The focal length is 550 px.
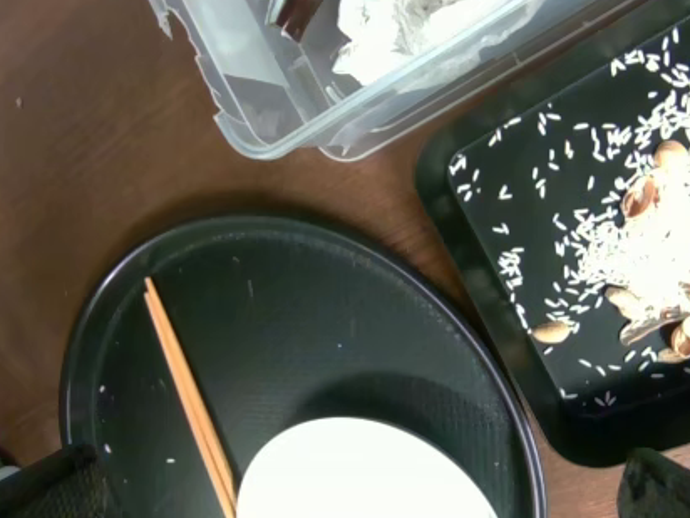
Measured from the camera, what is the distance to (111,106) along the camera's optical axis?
391mm

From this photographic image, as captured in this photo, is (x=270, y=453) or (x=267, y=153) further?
(x=270, y=453)

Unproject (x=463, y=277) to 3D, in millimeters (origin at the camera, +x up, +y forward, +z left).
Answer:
(-10, 300, -66)

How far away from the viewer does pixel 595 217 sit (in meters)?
0.280

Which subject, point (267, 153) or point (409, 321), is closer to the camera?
point (267, 153)

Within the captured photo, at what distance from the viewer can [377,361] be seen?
0.337 m

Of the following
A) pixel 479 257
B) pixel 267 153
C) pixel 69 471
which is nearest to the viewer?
pixel 69 471

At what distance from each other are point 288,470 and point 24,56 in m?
0.361

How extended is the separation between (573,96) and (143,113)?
0.278m

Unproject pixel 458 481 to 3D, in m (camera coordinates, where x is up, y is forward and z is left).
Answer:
(-0.134, 0.321, -0.068)

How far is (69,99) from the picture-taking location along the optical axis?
405mm

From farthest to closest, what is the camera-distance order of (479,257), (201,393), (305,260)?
(201,393) → (305,260) → (479,257)

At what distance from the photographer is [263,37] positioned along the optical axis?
30.2cm

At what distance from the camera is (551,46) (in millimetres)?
276

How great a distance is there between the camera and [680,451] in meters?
0.283

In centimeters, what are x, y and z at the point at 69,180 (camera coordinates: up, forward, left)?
(5.9, 41.6, 20.8)

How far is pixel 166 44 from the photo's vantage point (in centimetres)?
36.7

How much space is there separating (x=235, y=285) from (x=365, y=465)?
14.5cm

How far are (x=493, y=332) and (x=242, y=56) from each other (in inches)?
7.62

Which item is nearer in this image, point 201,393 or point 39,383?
point 201,393

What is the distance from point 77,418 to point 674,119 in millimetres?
452

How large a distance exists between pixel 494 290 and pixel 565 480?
0.394ft

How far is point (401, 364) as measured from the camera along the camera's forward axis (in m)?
0.331
